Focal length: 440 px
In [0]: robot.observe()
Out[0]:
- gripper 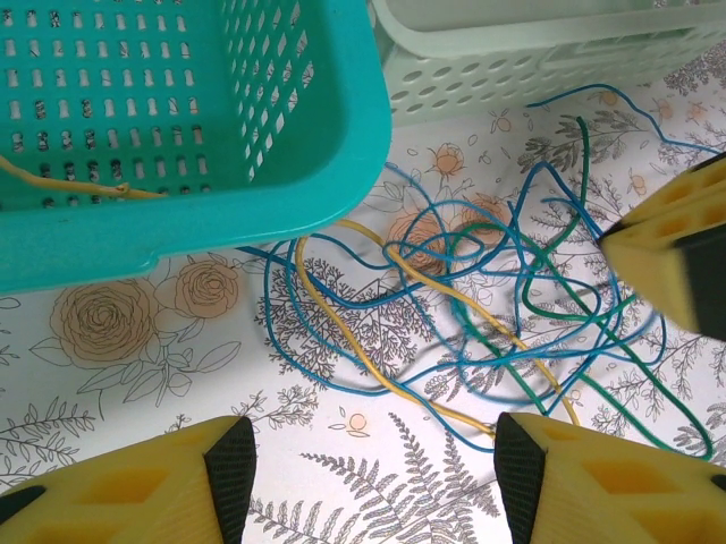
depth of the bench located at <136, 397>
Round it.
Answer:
18 cm.
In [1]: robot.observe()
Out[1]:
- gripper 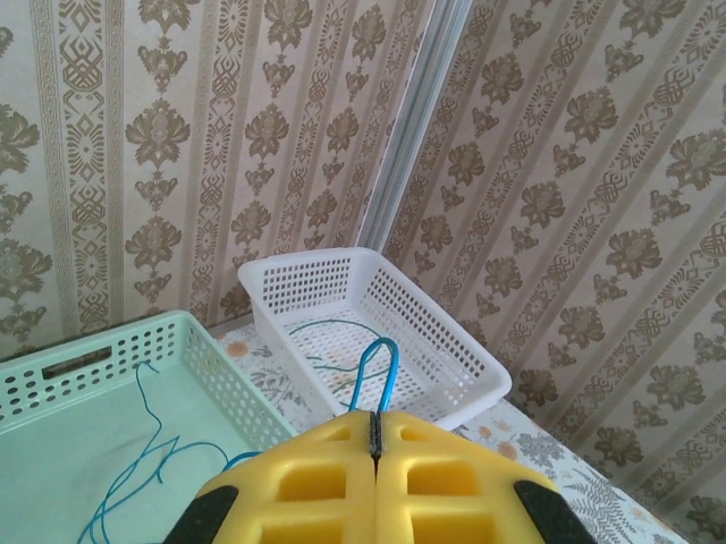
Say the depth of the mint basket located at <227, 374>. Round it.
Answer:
51 cm.
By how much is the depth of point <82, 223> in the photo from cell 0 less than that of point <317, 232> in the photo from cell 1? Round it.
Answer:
67 cm.
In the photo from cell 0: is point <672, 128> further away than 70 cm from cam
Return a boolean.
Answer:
False
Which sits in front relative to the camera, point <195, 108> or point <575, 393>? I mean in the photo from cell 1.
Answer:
Point <195, 108>.
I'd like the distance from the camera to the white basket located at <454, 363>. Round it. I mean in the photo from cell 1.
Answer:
65 cm.
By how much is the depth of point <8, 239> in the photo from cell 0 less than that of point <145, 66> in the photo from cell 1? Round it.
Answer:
33 cm.
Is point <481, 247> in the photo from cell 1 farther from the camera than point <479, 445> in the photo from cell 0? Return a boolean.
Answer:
True
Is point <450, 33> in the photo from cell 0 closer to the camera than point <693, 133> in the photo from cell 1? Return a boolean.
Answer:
True
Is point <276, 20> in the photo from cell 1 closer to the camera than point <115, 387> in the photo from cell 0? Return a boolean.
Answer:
False
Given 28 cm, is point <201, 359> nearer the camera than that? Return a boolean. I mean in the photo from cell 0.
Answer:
True
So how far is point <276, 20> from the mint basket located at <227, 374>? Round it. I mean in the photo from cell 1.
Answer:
40 cm.
